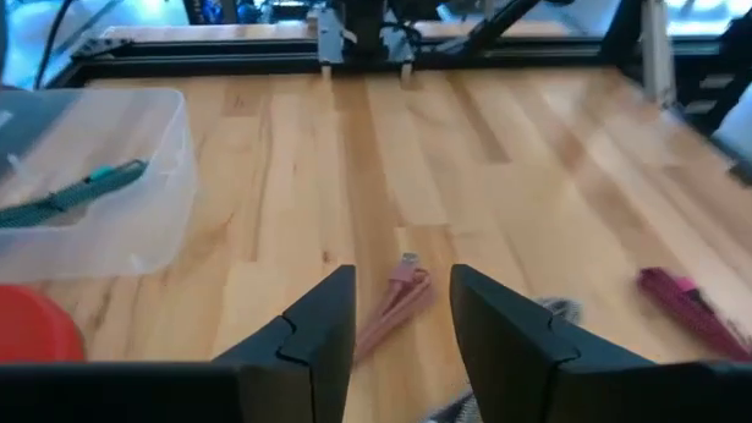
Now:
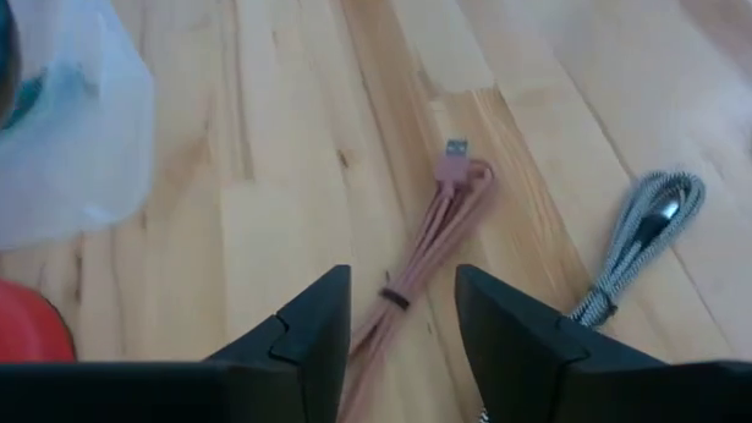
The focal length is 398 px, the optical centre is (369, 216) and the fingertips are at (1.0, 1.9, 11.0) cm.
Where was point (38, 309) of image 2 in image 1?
[68, 324]
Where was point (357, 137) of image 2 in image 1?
[338, 244]
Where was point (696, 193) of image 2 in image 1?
[575, 315]
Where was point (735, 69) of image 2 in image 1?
[617, 240]
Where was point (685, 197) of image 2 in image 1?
[564, 314]
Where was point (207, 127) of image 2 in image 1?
[231, 218]
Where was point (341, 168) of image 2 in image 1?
[323, 262]
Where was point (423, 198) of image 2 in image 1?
[378, 290]
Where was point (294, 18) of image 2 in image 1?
[310, 159]
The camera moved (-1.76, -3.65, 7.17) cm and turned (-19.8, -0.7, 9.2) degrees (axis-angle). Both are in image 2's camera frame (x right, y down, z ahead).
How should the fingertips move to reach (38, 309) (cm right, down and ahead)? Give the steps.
Match in image 1: (68, 324)
Lens distortion: small
Without the rotation = (68, 324) rotated by (19.8, 0.7, -9.2) degrees = (100, 227)
Disparity in y = 227 - 309 = -82 px
Pixels from centre = 227 - 216 = 11 px
Depth = (focal length * move down - pixels from centre * move ahead) / disparity = (398 * (-3.65) - 11 * 7.17) / (-82) = (-1452.7 - 78.87) / (-82) = -1531.57 / (-82) = 18.7 cm
Right of the camera ~ -15.8 cm
Down from the camera ~ 4.5 cm
From the fingertips = (right, down, depth) - fingertips = (-15.8, 4.5, 18.7) - (1.0, 1.9, 11.0) = (-16.8, 2.6, 7.7) cm
Would closing now pinch that exact spot? no
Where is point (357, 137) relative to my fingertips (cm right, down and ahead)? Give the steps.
Match in image 1: (338, 244)
Lens distortion: small
Without the rotation = (338, 244) rotated by (19.8, 0.7, -9.2) degrees = (336, 109)
Disparity in y = 109 - 137 = -28 px
Pixels from centre = 109 - 216 = -107 px
Depth = (focal length * move down - pixels from centre * move ahead) / disparity = (398 * (-3.65) - (-107) * 7.17) / (-28) = (-1452.7 - (-767.19)) / (-28) = -685.51 / (-28) = 24.5 cm
Right of the camera = (x - centre x) * depth / focal length = (357 - 369) * 24.5 / 398 = -0.7 cm
Down from the camera = (y - centre y) * depth / focal length = (137 - 216) * 24.5 / 398 = -4.9 cm
From the fingertips = (right, down, depth) - fingertips = (-0.7, -4.9, 24.5) - (1.0, 1.9, 11.0) = (-1.7, -6.8, 13.5) cm
Would closing now pinch that exact spot? no
